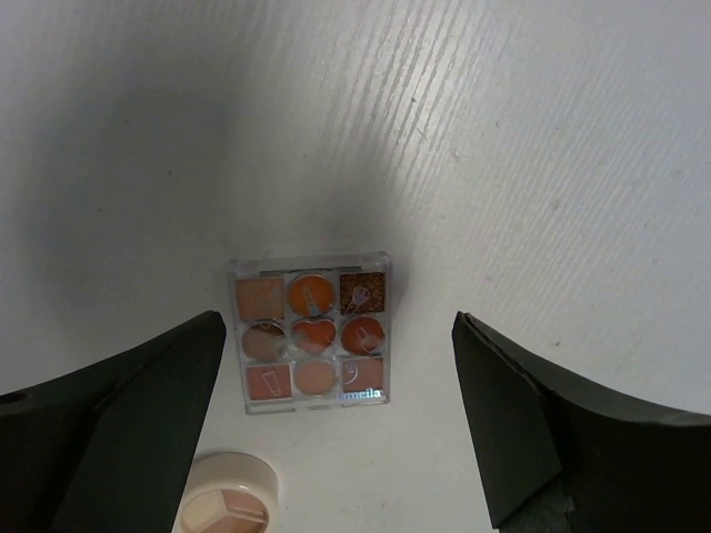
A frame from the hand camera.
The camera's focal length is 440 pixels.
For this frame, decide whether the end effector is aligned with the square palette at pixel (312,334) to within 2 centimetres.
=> No
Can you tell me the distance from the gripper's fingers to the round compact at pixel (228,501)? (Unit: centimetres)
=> Approximately 12.1 centimetres
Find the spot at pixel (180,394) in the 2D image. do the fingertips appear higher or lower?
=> Higher
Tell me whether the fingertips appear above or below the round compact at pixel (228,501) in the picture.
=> Above
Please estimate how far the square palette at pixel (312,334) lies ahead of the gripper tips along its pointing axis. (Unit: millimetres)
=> Approximately 16 millimetres
